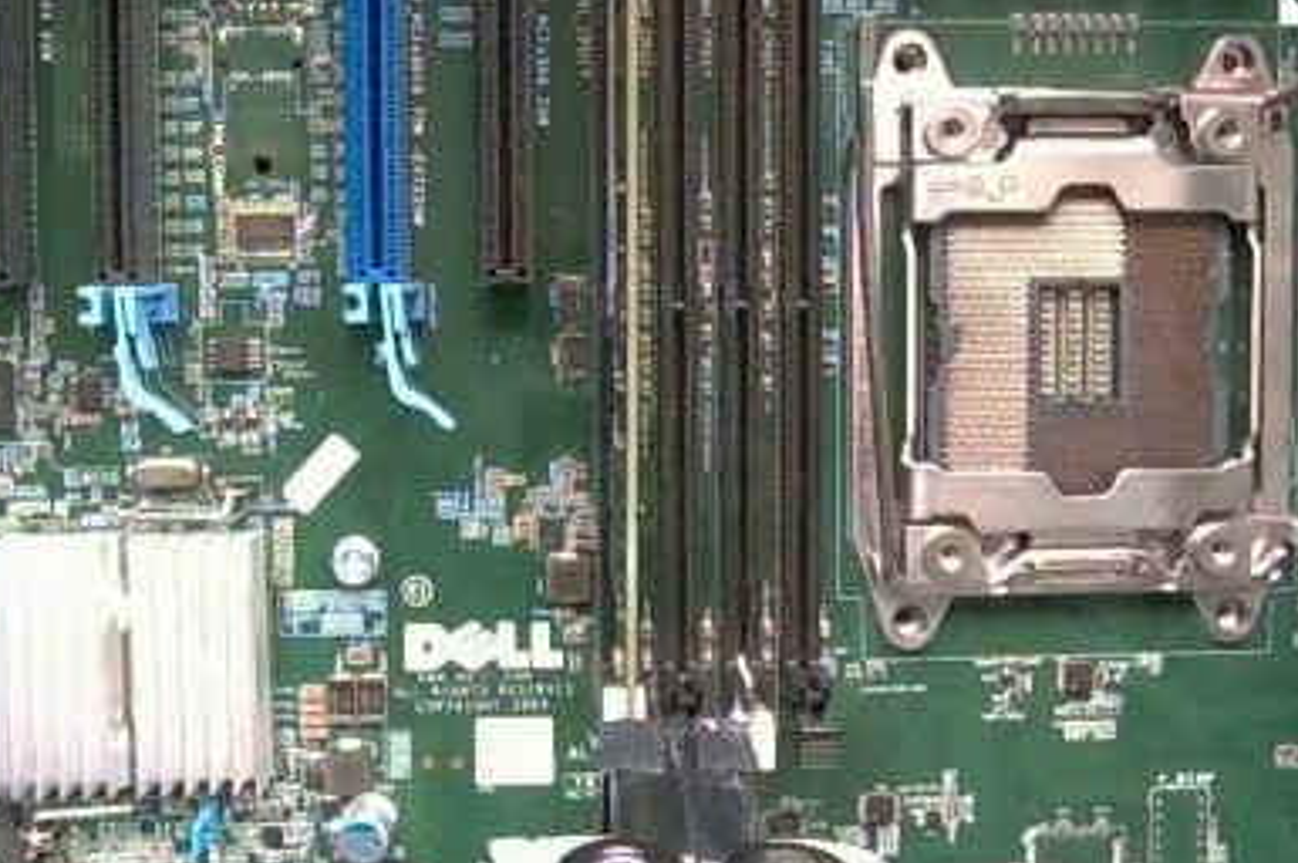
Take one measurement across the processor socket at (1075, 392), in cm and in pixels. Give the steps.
Actual size ≈ 8.3 cm
Edges: (1069, 92), (1080, 591)
Size in the image = √((1080 − 1069)² + (591 − 92)²) = 499 px
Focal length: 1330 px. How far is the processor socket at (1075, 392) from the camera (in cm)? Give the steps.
Distance from the camera = focal length × actual size / size in the image = 1330 × 8.3 / 499 = 22.1 cm
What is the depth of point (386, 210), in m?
0.213
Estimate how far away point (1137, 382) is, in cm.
22.4
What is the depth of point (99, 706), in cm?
21.2
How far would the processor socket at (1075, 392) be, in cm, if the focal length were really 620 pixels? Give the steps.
Distance from the camera = focal length × actual size / size in the image = 620 × 8.3 / 499 = 10.3 cm
